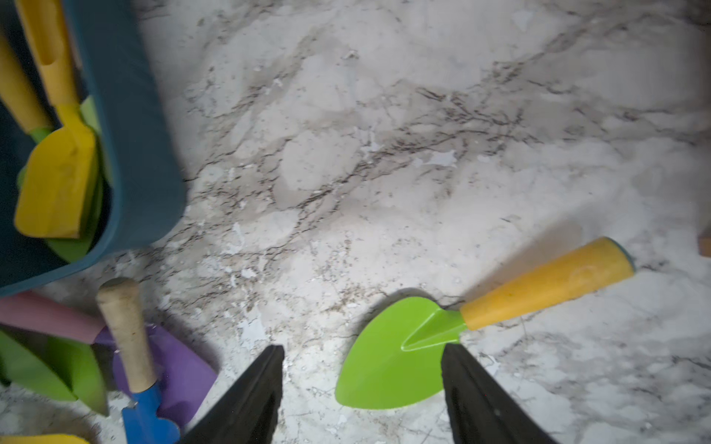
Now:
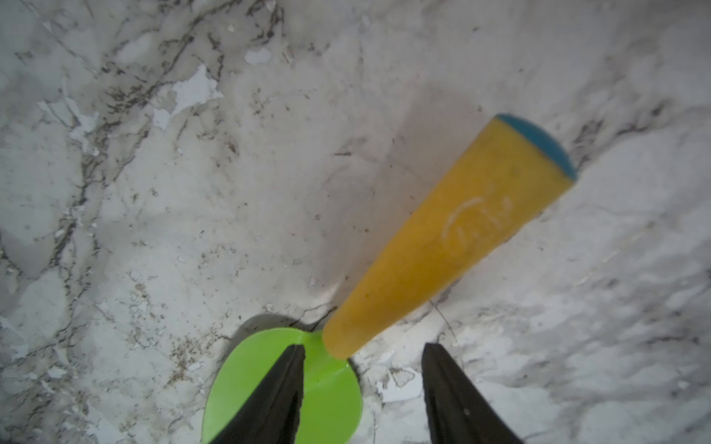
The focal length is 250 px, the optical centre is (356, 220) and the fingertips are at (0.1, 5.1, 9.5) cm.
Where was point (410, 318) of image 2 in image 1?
[505, 323]
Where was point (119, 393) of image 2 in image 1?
[285, 304]
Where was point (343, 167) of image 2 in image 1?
[503, 226]
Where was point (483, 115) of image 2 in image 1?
[582, 232]
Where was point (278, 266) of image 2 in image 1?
[441, 263]
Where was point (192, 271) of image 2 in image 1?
[387, 246]
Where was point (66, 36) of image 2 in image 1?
[390, 107]
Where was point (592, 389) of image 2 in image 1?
[596, 410]
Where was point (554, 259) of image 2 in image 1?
[595, 319]
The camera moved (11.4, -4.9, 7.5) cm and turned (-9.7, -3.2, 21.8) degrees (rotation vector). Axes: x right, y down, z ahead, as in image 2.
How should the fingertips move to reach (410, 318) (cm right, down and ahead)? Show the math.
Match in image 1: (505, 323)
Lens distortion: small
Without the rotation = (505, 323) rotated by (9.7, 3.2, -21.8) degrees = (539, 216)
Parallax in x = 539 - 410 = 129 px
Pixels from centre = 539 - 356 = 183 px
Depth = (focal length × move right - pixels from centre × move ahead) / parallax = (250 × 11.4 - 183 × 7.5) / 129 = (2850 - 1372.5) / 129 = 1477.5 / 129 = 11.5 cm
Right of the camera ≈ 2.5 cm
Down from the camera ≈ 4.2 cm
Offset = (right, down, depth) - fingertips = (2.5, 4.2, 11.5) - (0.1, 5.1, 9.5) = (2.4, -0.9, 2.0) cm
If I closed now, would that point be between the fingertips? no
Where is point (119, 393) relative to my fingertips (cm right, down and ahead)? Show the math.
Match in image 1: (285, 304)
Lens distortion: small
Without the rotation = (285, 304) rotated by (9.7, 3.2, -21.8) degrees = (329, 276)
Parallax in x = 329 - 119 = 210 px
Pixels from centre = 329 - 356 = -27 px
Depth = (focal length × move right - pixels from centre × move ahead) / parallax = (250 × 11.4 - (-27) × 7.5) / 210 = (2850 - (-202.5)) / 210 = 3052.5 / 210 = 14.5 cm
Right of the camera ≈ -13.9 cm
Down from the camera ≈ 9.4 cm
Offset = (right, down, depth) - fingertips = (-13.9, 9.4, 14.5) - (0.1, 5.1, 9.5) = (-14.0, 4.3, 5.0) cm
If I closed now, would that point be between the fingertips? no
